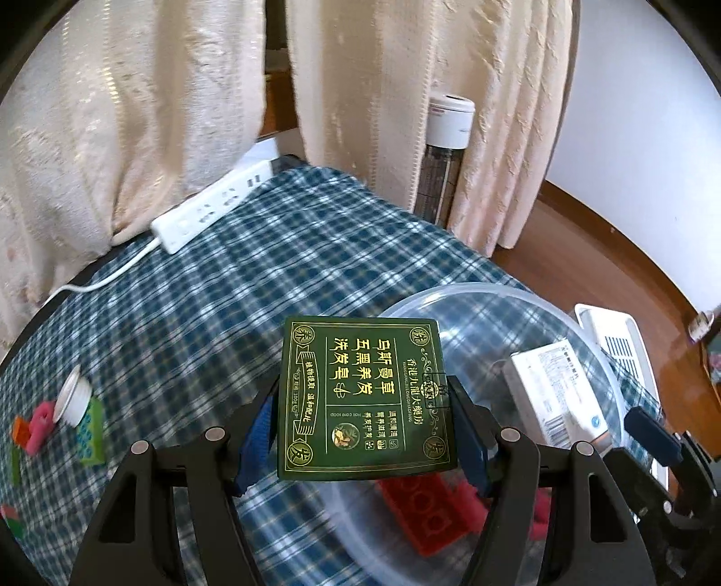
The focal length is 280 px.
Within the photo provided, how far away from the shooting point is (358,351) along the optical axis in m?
0.104

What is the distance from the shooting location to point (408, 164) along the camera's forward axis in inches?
16.76

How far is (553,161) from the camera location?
1.642 metres

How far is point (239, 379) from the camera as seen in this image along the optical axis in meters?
0.186

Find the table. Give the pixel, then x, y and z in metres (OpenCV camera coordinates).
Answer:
(225,280), at (-0.134, -0.025, 0.250)

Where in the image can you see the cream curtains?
(149, 112)

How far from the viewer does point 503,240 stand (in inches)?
50.67

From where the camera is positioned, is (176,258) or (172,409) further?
(176,258)

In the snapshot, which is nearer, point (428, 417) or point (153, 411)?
point (428, 417)

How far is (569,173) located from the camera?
1.590 metres

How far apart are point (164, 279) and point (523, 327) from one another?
0.369 meters

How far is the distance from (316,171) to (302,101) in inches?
5.09

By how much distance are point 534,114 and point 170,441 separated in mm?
1337

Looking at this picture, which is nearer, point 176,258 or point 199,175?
point 199,175

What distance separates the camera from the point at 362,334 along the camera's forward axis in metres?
0.108

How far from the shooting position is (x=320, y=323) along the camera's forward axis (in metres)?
0.109

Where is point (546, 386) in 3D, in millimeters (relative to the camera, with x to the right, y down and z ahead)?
(125, 55, 152)

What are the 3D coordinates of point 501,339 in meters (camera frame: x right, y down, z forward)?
(0.116, 0.028, 0.209)

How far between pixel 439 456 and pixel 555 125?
4.460 ft
